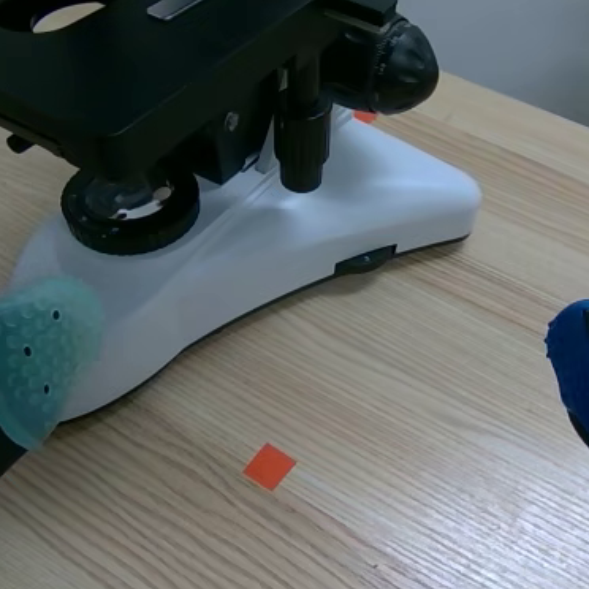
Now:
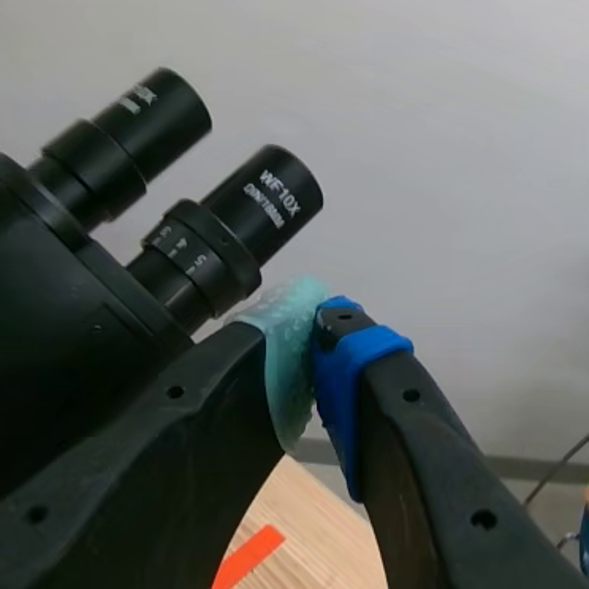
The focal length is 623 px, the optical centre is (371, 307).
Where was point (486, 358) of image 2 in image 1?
[523, 43]
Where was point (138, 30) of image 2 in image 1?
out of view
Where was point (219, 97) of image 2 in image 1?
out of view
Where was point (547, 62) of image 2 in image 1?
out of view
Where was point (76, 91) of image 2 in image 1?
out of view
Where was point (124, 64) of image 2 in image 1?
out of view
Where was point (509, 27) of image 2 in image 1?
out of view
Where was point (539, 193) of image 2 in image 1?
out of view
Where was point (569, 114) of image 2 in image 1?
out of view
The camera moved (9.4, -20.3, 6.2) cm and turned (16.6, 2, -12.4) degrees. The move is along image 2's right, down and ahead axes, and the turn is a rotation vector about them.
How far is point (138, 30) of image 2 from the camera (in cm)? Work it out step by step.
Match in image 1: out of view, so can't triangulate
Depth ≈ 91.4 cm
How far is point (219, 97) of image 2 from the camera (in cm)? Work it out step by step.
Match in image 1: out of view, so can't triangulate
Depth ≈ 98.6 cm
